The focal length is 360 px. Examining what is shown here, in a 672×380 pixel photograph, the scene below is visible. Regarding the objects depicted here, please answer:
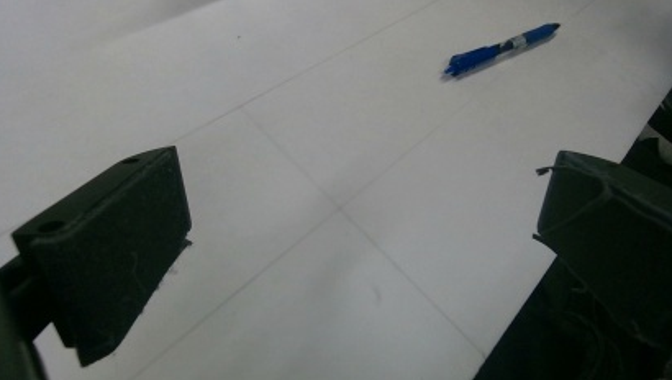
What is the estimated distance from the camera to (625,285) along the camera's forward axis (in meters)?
0.066

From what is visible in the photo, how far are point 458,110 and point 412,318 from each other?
15.3 centimetres

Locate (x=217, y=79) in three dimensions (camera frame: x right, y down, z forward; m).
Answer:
(-0.078, -0.072, 0.233)

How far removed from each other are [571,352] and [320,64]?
0.782ft

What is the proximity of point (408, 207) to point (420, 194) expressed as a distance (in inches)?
0.49

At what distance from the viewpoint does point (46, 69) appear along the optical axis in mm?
215

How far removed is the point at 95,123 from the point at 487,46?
0.284m

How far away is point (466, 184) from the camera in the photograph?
8.86 inches

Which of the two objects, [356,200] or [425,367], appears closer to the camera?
[425,367]

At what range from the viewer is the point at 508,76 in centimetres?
28.5

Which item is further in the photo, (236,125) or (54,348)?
(236,125)

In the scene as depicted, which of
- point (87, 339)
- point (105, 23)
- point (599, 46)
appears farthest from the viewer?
point (599, 46)

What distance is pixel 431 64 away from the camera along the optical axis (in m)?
0.275

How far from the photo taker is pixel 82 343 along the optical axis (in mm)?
62

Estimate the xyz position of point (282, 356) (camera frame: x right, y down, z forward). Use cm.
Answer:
(-2.4, 7.6, 16.1)

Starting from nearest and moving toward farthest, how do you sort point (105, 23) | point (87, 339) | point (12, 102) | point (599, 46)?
point (87, 339) < point (12, 102) < point (105, 23) < point (599, 46)

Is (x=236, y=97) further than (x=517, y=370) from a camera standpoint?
Yes

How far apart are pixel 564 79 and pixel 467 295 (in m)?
0.220

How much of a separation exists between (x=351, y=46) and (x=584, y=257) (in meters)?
0.234

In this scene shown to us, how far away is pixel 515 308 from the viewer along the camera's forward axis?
19.0 cm

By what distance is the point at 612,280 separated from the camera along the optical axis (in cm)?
6.9

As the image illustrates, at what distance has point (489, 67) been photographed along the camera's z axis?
0.286 m

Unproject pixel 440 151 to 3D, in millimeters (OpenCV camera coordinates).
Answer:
(69, -25, 234)
